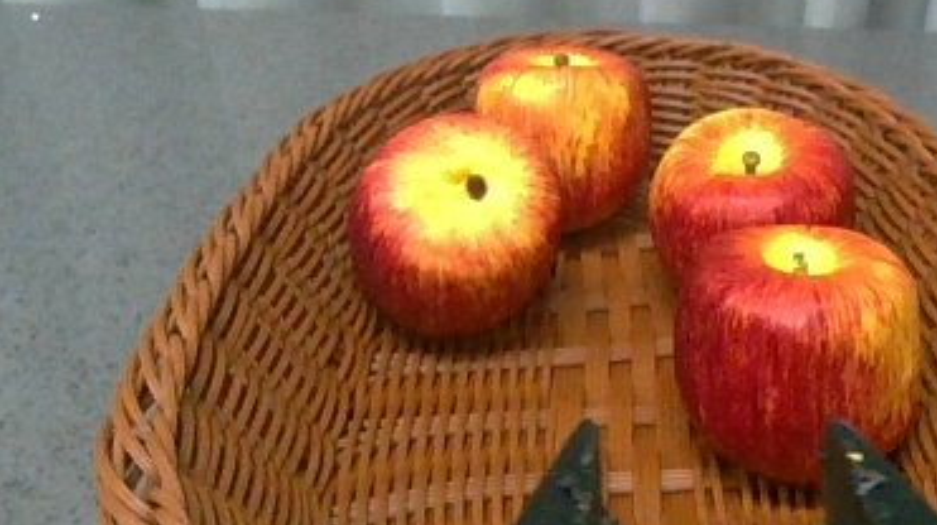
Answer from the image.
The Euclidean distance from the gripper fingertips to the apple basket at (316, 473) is 205 mm.
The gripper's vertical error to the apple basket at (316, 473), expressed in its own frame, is 132 mm down.
